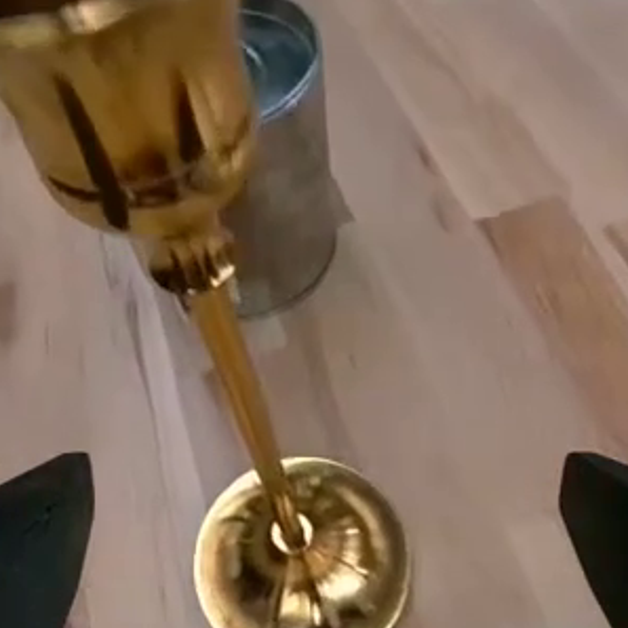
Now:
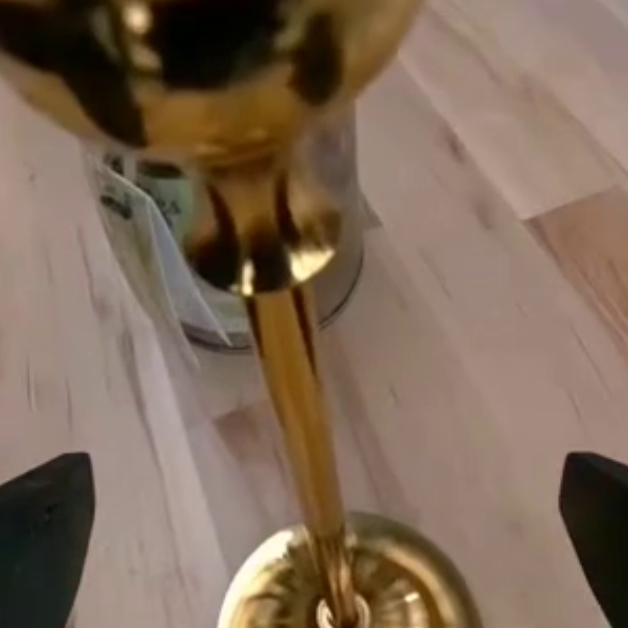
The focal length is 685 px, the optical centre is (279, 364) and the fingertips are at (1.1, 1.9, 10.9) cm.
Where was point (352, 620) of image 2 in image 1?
[298, 536]
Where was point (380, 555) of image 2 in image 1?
[333, 494]
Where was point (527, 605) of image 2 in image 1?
[445, 541]
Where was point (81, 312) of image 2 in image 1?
[95, 282]
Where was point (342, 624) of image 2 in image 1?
[291, 539]
